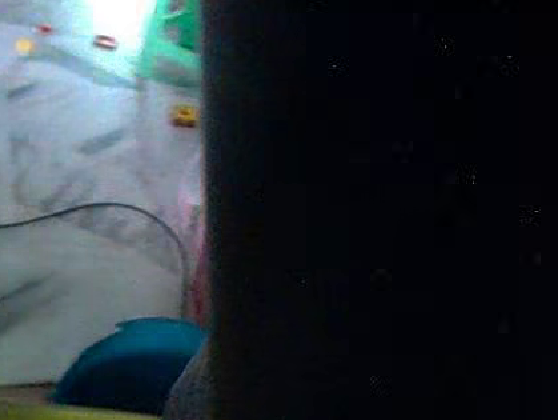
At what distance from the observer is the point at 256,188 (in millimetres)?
53

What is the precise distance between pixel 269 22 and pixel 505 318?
0.036 metres

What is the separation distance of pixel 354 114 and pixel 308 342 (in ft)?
0.078

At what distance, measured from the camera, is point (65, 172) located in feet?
3.905

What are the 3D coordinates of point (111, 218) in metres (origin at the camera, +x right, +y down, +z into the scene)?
(-0.352, 0.018, 1.129)

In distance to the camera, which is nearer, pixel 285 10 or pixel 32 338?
pixel 285 10

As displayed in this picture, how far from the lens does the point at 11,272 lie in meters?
0.965

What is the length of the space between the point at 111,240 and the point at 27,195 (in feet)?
0.672

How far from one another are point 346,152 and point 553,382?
31 millimetres

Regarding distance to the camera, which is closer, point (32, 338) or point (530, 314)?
point (530, 314)

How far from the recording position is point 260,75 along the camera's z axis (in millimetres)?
50

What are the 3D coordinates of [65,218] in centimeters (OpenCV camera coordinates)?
(-43.4, 1.7, 109.3)

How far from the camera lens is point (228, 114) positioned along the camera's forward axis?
5.1 cm

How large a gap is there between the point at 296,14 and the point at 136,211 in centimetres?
116.0

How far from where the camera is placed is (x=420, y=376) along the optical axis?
57mm

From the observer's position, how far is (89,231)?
3.569 ft

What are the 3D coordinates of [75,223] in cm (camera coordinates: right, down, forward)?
(-41.5, 2.8, 109.2)

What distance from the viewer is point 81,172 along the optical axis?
1.205m

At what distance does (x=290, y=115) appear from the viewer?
51 millimetres

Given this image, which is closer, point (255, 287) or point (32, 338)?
point (255, 287)
